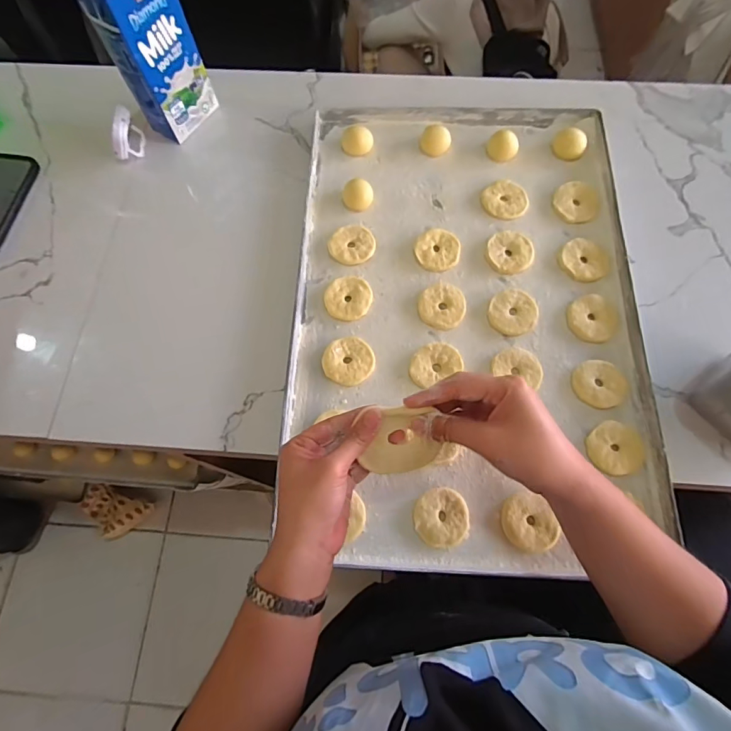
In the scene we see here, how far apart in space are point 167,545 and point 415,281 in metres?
1.083

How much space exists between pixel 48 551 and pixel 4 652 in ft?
0.838

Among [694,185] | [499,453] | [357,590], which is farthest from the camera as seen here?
[357,590]

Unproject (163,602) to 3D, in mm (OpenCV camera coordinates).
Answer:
(-543, 638, 1179)

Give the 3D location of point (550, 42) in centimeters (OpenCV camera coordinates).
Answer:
(49.9, -87.3, 118.6)

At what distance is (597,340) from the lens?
1.719 ft

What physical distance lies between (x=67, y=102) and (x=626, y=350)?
863 mm

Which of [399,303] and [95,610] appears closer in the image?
[399,303]

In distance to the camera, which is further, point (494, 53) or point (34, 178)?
point (494, 53)

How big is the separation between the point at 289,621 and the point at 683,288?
0.580m

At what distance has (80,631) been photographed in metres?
1.164

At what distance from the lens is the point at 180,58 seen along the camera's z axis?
568 millimetres

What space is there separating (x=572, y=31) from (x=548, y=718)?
2.887 m

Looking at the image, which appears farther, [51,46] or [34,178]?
[51,46]

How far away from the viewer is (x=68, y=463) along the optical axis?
68.4 cm

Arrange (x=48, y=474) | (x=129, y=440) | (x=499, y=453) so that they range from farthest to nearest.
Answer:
1. (x=48, y=474)
2. (x=129, y=440)
3. (x=499, y=453)

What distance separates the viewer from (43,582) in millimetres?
1187

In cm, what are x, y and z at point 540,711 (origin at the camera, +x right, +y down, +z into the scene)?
(8.5, 16.7, 21.2)

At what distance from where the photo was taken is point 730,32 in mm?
1033

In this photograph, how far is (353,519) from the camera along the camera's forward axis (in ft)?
1.497

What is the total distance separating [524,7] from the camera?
112.2cm

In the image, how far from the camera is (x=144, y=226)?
60.2cm

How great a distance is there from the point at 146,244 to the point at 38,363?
0.200 m
